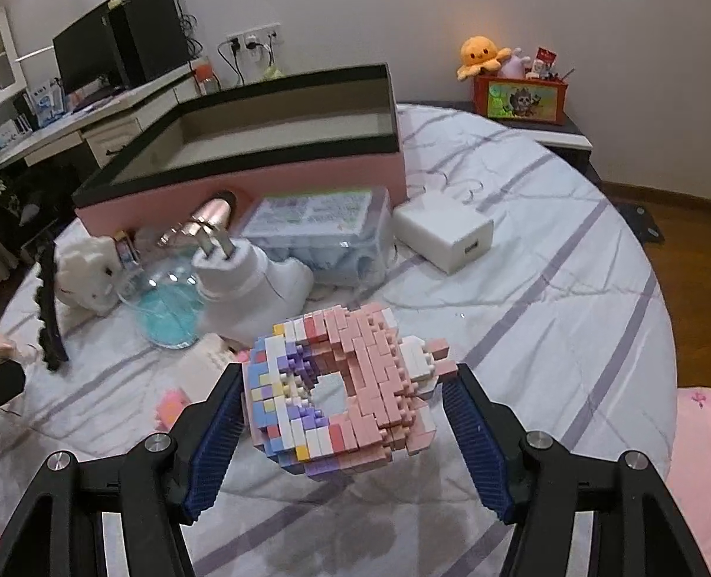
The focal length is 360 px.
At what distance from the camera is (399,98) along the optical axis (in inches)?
51.71

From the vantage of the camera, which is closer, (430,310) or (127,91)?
(430,310)

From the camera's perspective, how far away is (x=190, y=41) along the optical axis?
1.195m

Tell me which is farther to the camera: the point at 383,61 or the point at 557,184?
the point at 383,61

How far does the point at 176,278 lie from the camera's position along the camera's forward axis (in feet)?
0.687

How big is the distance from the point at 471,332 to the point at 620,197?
1749 mm

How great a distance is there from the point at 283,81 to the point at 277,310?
0.341 m

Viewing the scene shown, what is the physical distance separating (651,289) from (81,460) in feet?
1.105

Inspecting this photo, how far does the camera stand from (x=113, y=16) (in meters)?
0.823

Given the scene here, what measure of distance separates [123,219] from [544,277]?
31.1 centimetres

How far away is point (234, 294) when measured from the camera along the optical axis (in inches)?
6.22

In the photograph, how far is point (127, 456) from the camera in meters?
0.064

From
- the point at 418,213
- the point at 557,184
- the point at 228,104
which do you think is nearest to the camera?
the point at 418,213

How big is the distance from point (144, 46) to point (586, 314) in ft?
4.966

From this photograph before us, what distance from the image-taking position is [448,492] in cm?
11.8

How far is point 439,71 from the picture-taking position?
3.927ft

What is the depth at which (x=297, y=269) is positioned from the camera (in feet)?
0.614

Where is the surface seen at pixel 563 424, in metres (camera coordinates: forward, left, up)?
(0.126, -0.087, -0.057)

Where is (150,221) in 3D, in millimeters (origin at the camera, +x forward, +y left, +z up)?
(256, 164, 53)

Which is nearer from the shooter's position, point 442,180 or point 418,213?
point 418,213

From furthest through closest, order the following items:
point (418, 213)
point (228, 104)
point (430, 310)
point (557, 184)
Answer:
point (228, 104)
point (557, 184)
point (418, 213)
point (430, 310)

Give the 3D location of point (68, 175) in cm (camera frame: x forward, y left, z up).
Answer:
(147.5, 158.1, 61.8)
